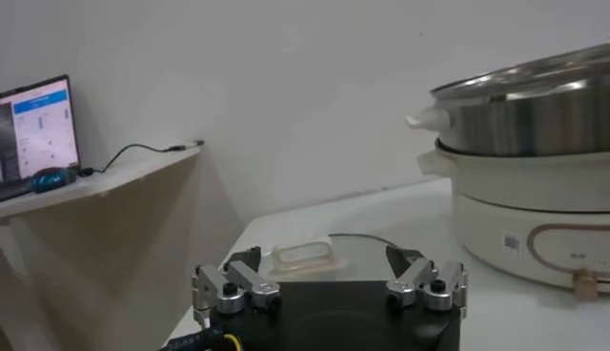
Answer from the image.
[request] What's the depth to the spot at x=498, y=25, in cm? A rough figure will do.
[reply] Approx. 63 cm.
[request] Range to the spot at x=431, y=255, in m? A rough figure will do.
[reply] Approx. 0.44 m.
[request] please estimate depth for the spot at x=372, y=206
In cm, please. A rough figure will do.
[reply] Approx. 67 cm.
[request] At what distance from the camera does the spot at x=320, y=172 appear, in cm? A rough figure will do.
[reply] Approx. 76 cm.
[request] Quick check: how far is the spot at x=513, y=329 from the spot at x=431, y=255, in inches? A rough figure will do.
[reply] Approx. 6 in.
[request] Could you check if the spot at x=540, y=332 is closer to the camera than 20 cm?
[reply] No.
